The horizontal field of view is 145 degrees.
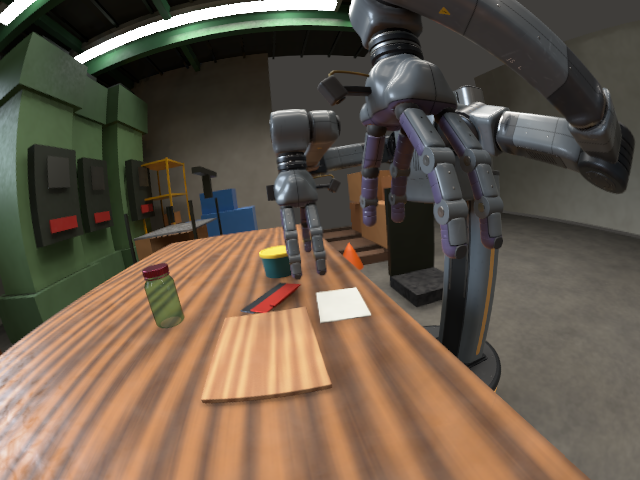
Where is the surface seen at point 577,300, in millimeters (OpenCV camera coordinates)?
(2200, 517, 1304)

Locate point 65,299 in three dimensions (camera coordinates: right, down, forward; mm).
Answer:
(-2607, 609, 1590)

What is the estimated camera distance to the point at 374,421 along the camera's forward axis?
204mm

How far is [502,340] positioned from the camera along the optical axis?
1235mm

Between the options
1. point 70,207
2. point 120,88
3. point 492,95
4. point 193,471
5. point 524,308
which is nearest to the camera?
point 193,471

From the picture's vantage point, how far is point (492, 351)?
867mm

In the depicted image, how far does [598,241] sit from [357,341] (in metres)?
5.022

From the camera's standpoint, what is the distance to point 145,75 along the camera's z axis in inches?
161.94

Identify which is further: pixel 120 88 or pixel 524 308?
pixel 120 88

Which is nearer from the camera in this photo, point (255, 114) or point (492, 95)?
point (255, 114)

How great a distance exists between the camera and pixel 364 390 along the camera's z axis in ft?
0.825

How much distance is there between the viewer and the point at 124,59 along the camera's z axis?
8.615ft

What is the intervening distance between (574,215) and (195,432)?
7223 mm

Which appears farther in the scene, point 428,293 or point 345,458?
point 428,293

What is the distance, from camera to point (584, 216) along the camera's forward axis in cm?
351.4

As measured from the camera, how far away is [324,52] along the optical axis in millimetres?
5018

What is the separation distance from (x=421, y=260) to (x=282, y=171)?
2165 mm

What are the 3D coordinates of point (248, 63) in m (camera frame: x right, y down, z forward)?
(-1.633, -4.031, 4.631)

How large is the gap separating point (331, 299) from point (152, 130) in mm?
6135

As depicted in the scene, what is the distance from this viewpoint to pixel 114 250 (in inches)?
119.96

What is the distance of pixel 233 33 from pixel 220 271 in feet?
14.236

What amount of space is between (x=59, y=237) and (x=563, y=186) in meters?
9.006

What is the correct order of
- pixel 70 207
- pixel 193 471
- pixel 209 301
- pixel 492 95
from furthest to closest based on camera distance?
pixel 492 95 → pixel 70 207 → pixel 209 301 → pixel 193 471
